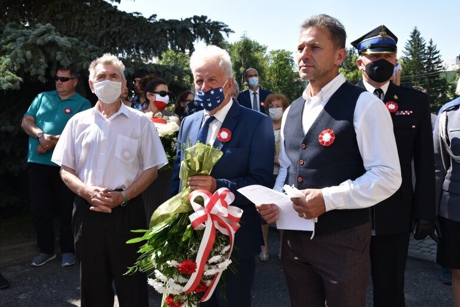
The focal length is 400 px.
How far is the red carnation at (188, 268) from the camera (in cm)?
218.8
